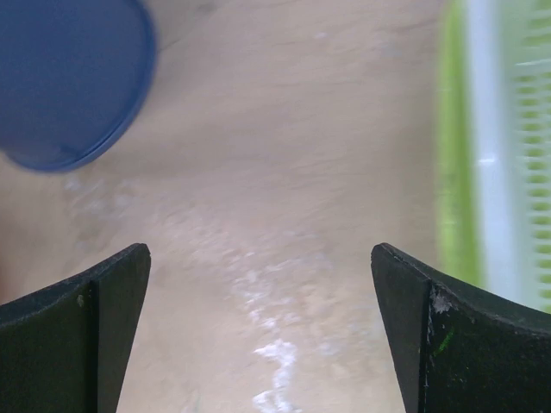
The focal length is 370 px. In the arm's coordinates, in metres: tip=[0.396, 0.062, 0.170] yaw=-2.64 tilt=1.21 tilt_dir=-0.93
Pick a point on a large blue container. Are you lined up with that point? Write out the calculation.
Large blue container: pixel (21, 71)
Spot straight below the gripper: (331, 285)
Error right in the picture ≈ -0.219 m
Error up in the picture ≈ 0.168 m
Picture right, in the arm's axes = (cos(yaw), sin(yaw)) = (cos(-2.64), sin(-2.64)) = (-0.877, -0.481)
Picture up, in the arm's axes = (-sin(yaw), cos(yaw)) = (0.481, -0.877)
Move = error right · picture right + error up · picture up = -0.219 · (-0.877, -0.481) + 0.168 · (0.481, -0.877) = (0.273, -0.042) m
Target = tip + move = (0.396, 0.062) + (0.273, -0.042) = (0.669, 0.020) m
Distance to move = √(0.273² + (-0.042)²) = 0.276 m
Lined up (within 0.02 m)? 0.276 ≥ 0.02, so no
